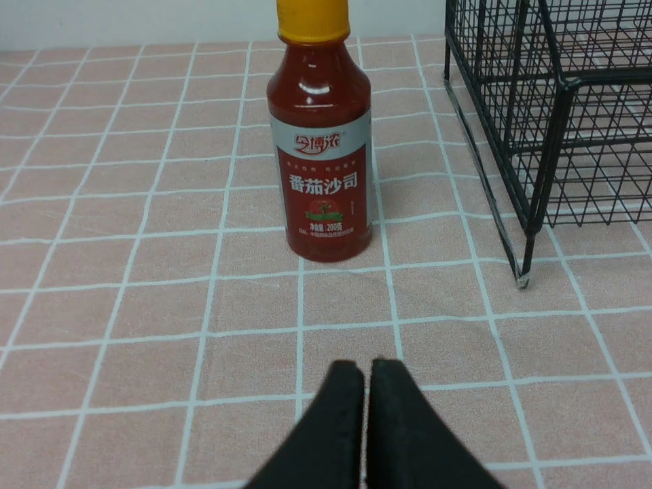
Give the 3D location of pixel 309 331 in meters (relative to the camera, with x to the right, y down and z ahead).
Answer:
(-0.008, 0.043, 0.306)

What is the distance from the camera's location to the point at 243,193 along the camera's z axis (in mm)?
395

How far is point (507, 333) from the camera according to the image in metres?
0.30

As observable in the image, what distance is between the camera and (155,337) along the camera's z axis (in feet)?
1.01

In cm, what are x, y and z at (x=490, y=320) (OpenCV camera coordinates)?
(8.2, 3.8, 30.4)

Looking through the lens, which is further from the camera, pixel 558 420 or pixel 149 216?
pixel 149 216

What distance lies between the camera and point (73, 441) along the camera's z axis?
0.875 ft

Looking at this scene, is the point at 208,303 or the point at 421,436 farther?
the point at 208,303

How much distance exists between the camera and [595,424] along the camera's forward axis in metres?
0.26

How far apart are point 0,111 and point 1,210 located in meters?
0.14

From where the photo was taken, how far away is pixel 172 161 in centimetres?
42.8

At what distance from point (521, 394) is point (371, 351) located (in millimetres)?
71

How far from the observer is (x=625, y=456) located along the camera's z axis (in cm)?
24.6

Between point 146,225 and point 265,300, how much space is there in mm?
102

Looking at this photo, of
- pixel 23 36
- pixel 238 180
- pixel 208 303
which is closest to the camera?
pixel 208 303

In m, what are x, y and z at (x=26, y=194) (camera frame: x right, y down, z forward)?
(-0.191, -0.032, 0.405)

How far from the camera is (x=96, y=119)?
1.558ft

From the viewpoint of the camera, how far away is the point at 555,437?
25.4cm

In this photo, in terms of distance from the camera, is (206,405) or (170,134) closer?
(206,405)

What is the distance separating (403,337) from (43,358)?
0.569 ft

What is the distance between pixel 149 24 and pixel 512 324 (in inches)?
16.97

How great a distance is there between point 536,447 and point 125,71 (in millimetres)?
448

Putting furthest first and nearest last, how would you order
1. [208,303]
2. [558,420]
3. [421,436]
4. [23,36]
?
1. [23,36]
2. [208,303]
3. [558,420]
4. [421,436]
